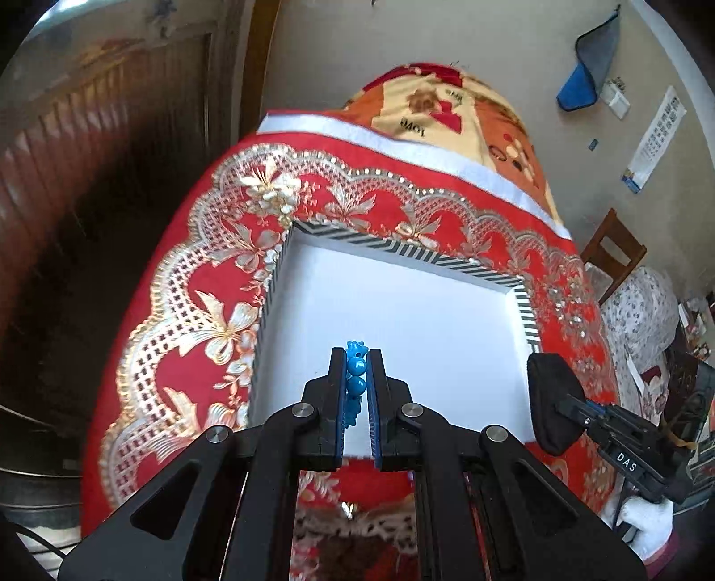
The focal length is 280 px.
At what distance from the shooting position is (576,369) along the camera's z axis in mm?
349

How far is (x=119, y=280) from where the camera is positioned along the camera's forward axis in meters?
0.327

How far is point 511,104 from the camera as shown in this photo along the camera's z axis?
54.3 cm

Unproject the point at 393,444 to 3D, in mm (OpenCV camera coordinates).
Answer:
(11, 42, 68)

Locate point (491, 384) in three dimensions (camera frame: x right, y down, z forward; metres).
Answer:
(0.163, 0.108, 0.285)

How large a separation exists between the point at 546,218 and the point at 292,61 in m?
0.734

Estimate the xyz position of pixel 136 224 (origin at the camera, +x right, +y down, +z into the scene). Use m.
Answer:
(-0.361, -0.113, 0.341)

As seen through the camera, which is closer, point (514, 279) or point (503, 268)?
point (514, 279)

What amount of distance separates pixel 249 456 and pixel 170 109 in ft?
1.718

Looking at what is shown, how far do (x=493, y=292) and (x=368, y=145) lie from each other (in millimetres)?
300

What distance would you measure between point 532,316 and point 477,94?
0.581m

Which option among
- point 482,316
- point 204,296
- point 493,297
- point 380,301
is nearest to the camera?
point 204,296

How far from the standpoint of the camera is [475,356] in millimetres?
300

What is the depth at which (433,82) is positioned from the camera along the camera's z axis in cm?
49.8

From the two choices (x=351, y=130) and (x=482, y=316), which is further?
(x=351, y=130)

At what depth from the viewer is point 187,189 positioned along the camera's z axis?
49.3cm

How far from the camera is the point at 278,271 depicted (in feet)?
0.859

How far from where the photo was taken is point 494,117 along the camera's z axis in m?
0.531

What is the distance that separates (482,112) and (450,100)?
9.4 cm

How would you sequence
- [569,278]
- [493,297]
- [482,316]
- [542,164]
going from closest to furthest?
[482,316]
[493,297]
[569,278]
[542,164]

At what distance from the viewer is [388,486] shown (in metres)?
0.201

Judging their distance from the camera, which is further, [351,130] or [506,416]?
[351,130]

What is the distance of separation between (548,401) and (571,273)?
45.3 centimetres
